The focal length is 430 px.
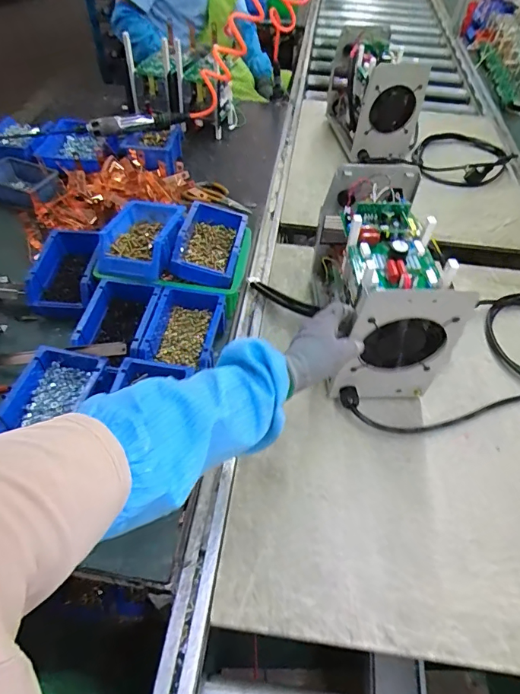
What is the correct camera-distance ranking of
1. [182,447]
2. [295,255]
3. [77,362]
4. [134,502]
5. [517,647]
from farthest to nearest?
[295,255], [77,362], [517,647], [182,447], [134,502]

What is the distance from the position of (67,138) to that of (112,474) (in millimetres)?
1058

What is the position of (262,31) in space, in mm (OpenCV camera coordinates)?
(11, -1248, 1714)

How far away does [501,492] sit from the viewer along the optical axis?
0.60m

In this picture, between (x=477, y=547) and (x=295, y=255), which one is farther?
(x=295, y=255)

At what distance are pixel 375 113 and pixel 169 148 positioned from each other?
0.50m

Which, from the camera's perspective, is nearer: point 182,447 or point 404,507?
point 182,447

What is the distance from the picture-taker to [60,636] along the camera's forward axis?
30.95 inches

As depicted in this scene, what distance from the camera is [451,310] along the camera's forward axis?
0.52 metres

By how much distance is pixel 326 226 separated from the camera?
0.77 metres

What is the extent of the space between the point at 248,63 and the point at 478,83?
33.16 inches

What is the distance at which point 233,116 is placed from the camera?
122.5cm

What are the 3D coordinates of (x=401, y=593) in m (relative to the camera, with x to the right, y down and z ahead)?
(0.167, 0.292, 0.513)

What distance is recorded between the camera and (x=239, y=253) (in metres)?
0.72

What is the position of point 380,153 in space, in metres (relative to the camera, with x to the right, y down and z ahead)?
(0.313, -0.503, 1.124)

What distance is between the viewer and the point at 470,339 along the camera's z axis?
75.9 cm

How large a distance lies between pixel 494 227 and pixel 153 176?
78.6cm

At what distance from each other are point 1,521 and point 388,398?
22.55 inches

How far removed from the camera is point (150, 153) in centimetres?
102.5

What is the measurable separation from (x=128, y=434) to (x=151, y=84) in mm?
1119

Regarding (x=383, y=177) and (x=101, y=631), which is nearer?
(x=383, y=177)

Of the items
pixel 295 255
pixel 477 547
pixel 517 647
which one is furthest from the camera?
pixel 295 255

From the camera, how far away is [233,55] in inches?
42.88
